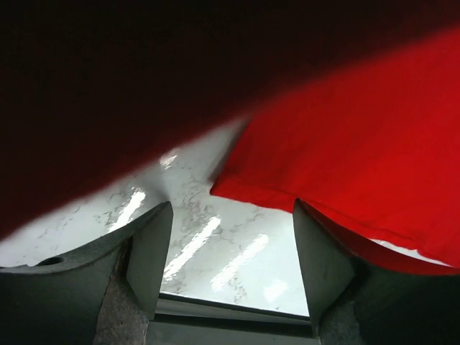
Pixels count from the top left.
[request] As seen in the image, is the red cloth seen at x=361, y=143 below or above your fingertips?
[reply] Above.
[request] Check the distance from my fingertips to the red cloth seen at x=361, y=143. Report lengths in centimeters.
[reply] 8.1 centimeters.
